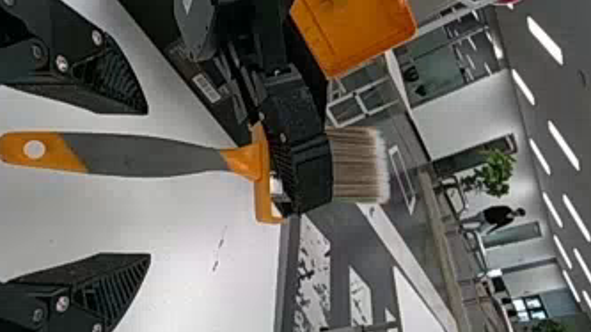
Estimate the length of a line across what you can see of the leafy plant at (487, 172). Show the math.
Actual size ≈ 79.1 cm
Opposite edges: (484, 190), (493, 149)
Size in the image = √((493 - 484)² + (190 - 149)²) = 42 px
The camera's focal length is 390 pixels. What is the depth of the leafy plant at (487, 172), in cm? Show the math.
Depth = focal length · actual size / size in the image = 390 · 79.1 / 42 = 734.5 cm
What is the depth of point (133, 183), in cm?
43.3
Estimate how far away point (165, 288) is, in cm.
41.8
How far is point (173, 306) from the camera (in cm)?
41.7
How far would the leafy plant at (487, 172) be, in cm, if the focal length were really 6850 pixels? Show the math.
Depth = focal length · actual size / size in the image = 6850 · 79.1 / 42 = 12900.8 cm
